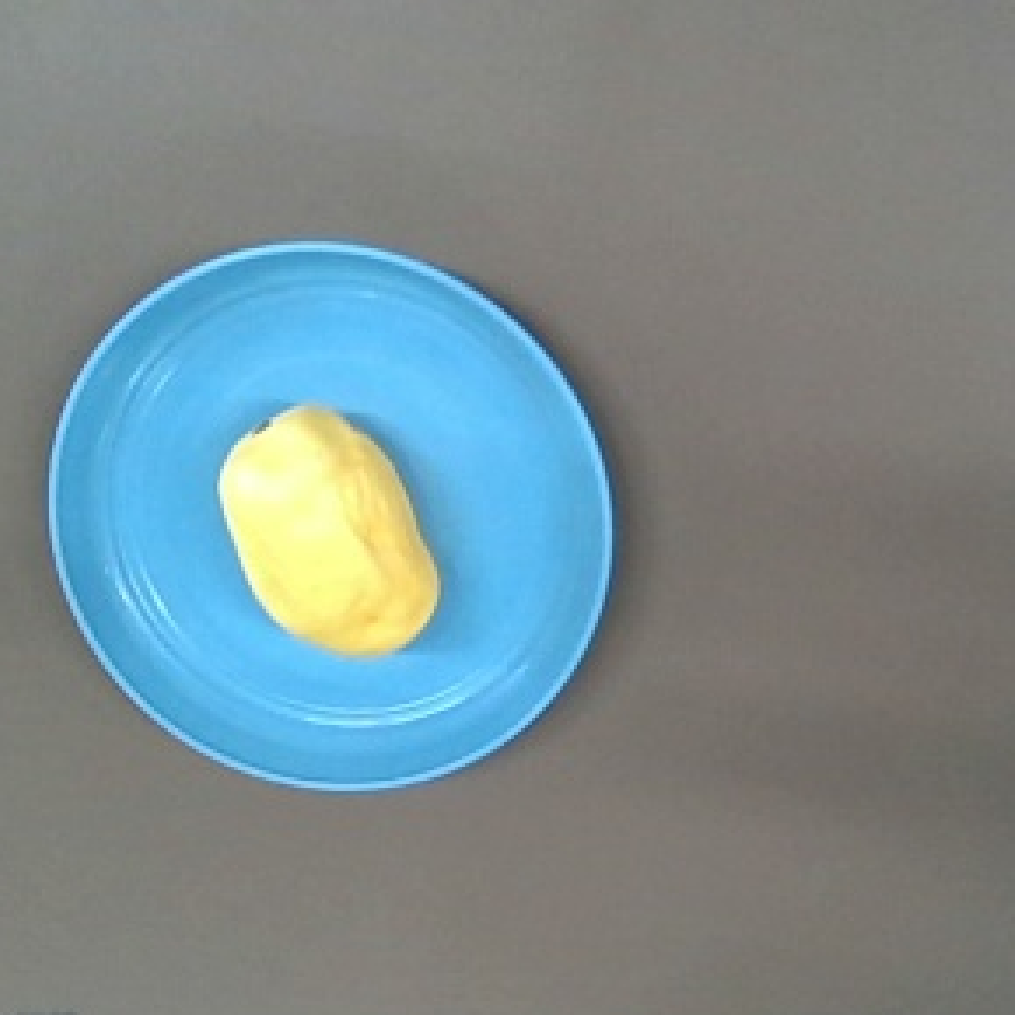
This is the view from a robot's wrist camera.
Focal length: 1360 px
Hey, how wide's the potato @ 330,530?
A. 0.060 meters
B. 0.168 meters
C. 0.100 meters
A
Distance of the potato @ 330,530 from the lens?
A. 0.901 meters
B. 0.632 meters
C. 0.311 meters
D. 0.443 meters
D
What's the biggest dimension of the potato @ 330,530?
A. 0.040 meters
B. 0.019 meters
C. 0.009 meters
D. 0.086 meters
D
